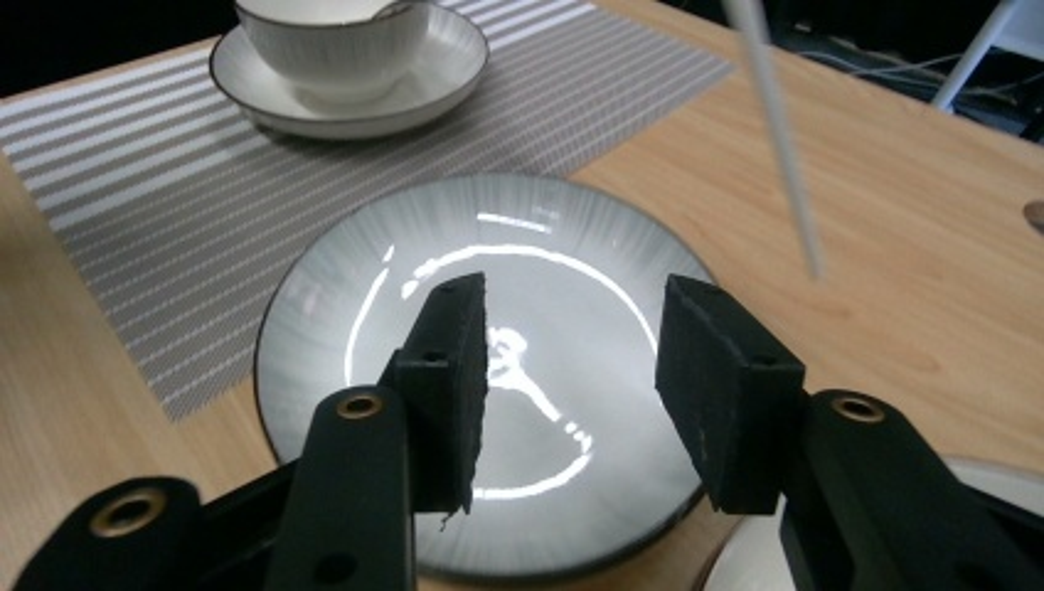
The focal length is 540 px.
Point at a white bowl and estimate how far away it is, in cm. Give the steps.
Position in the image: (338, 55)
Edges: (258, 49), (418, 53)
Apparent size = sqrt((418 - 258)^2 + (53 - 49)^2) = 160 px
Real size: about 9.1 cm
Depth = focal length * real size / apparent size = 540 * 9.1 / 160 = 30.7 cm
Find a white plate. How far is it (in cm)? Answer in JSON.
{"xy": [752, 567], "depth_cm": 11.6}
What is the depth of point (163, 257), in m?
0.269
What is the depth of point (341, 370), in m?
0.213
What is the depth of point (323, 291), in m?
0.222
